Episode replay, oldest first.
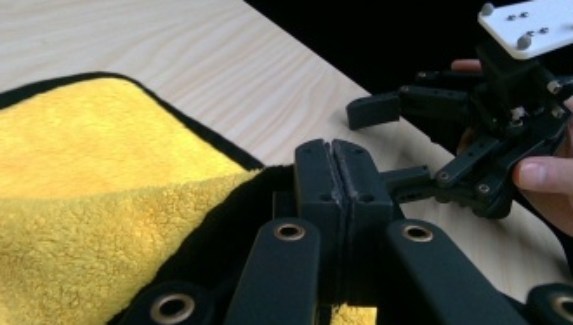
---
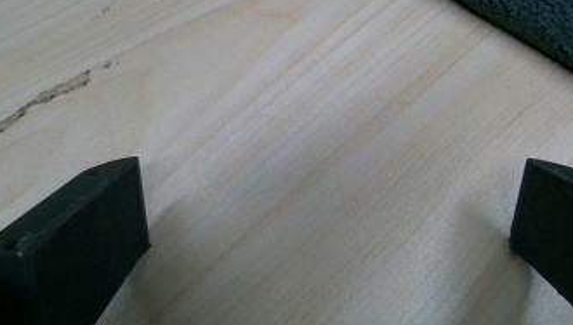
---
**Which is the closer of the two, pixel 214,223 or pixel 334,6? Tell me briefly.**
Pixel 214,223 and pixel 334,6 differ in depth, and the closer of them is pixel 214,223.

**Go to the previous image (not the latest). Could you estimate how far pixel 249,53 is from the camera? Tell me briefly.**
From where the picture was taken, pixel 249,53 is about 30.6 centimeters away.

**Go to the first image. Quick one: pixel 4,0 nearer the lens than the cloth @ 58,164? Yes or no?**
No

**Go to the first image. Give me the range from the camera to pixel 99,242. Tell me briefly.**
Pixel 99,242 is at a depth of 10.5 centimeters.

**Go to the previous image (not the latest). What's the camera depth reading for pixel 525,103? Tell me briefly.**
Relative to the camera, pixel 525,103 sits at a depth of 22.0 centimeters.

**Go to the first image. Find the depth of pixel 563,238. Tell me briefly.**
From the lens, pixel 563,238 is about 34.3 centimeters away.

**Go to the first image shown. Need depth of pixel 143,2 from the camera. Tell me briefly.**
From where the picture was taken, pixel 143,2 is about 27.9 centimeters away.

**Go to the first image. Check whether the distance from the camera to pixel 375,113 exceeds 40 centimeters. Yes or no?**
No

